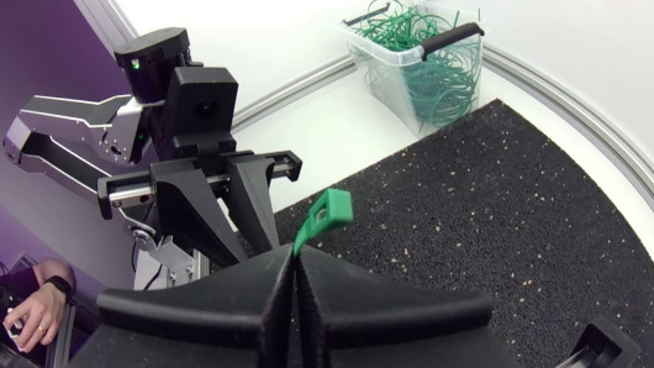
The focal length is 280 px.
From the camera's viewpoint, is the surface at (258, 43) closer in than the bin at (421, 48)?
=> no
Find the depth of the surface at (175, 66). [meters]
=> 0.181 m
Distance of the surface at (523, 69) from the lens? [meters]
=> 0.422 m
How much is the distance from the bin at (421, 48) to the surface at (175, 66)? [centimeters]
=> 28.2 cm
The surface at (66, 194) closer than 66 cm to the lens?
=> no
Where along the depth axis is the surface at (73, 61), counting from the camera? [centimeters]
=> 92.6 cm
